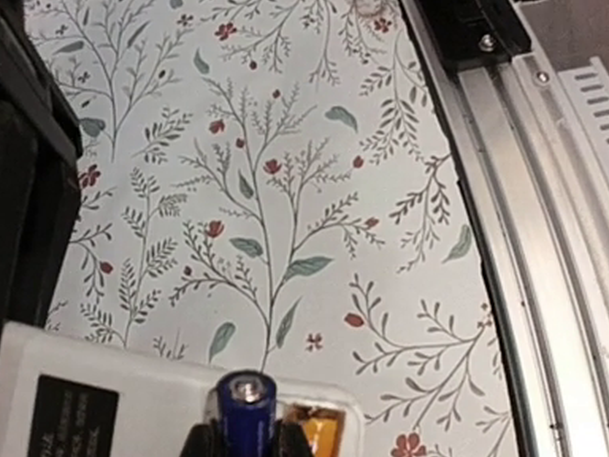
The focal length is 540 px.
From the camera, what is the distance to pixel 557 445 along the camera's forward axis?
0.841 feet

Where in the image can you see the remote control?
[107, 408]

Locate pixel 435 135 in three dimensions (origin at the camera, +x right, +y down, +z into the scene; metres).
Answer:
(0.087, -0.059, 0.346)

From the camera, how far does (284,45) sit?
40.4 centimetres

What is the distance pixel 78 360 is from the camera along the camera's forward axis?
0.098 metres

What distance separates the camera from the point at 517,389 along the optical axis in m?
0.276

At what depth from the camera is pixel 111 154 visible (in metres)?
0.390

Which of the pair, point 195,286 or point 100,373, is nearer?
point 100,373

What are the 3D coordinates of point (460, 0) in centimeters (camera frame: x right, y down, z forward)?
(12.1, -16.7, 37.1)

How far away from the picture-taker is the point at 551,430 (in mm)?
259

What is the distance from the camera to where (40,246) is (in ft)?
0.411

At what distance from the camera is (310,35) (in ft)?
1.324

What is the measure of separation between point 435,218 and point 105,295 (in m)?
0.217

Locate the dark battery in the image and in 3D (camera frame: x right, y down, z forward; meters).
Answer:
[245,419], at (-0.010, 0.033, 0.089)

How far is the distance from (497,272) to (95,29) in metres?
0.407

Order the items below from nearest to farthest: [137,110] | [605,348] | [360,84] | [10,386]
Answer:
[10,386]
[605,348]
[360,84]
[137,110]

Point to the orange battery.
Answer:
(316, 440)

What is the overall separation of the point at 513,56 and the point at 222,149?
0.712ft

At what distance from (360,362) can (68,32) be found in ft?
1.341

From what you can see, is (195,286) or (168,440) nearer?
(168,440)
